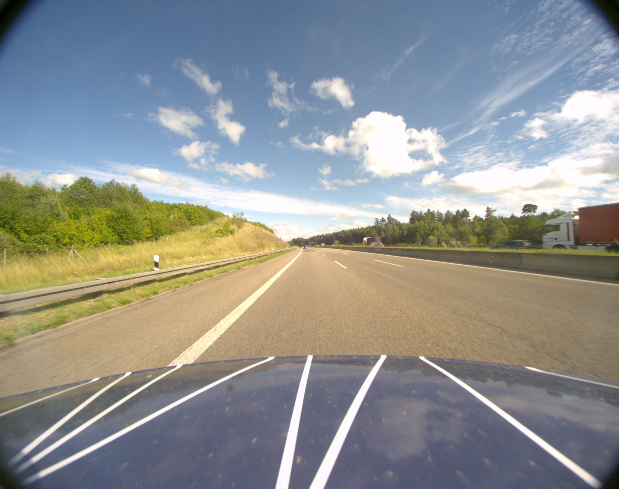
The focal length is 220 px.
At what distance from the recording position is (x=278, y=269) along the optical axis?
48.3 ft

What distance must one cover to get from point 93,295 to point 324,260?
55.7 feet

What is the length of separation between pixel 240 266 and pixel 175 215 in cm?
3839

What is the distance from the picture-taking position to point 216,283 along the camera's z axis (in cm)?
999

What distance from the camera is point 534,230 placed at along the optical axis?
62676 mm

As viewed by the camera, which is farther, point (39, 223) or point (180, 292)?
point (39, 223)

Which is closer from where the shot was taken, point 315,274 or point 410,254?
point 315,274

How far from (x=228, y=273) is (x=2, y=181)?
4169 centimetres

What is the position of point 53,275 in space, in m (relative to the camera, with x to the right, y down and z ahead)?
(-9.54, 1.07, 8.05)

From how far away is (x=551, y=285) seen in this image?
24.5 feet

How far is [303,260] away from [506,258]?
52.3 feet

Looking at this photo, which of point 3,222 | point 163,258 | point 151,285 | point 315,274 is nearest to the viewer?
point 151,285

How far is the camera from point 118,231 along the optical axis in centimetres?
2431

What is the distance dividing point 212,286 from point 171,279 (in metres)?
2.03

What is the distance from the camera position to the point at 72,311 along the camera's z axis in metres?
5.37

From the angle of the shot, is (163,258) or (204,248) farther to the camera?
(204,248)

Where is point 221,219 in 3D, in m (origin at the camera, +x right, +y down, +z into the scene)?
(-26.84, -8.13, 65.27)

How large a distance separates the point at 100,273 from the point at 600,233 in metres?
32.2

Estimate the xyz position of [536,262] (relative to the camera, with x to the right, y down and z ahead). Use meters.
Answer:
(10.69, 0.74, 10.29)

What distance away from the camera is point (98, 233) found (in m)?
21.3

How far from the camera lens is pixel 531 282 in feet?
26.2

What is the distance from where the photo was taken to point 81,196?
45.6 m

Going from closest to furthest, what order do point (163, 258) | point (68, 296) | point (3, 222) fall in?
point (68, 296), point (163, 258), point (3, 222)
